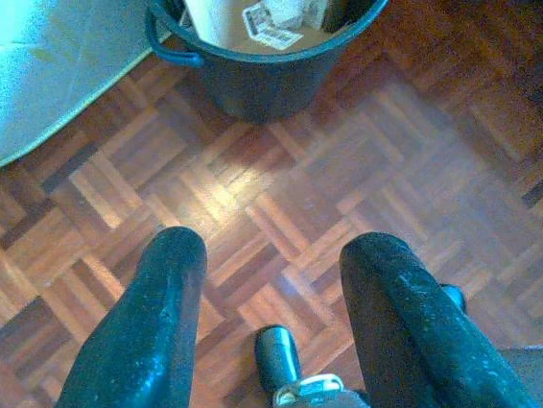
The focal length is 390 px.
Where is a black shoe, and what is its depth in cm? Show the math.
Pixel: (277, 364)
Edge pixels: (257, 366), (298, 357)
Apparent span = √((298 - 257)² + (366 - 357)²) = 42 px
True span ≈ 6.7 cm
Distance = focal length × true span / apparent span = 390 × 6.7 / 42 = 62.2 cm
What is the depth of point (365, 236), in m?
0.10
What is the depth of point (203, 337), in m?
0.66
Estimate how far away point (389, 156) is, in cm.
66.6
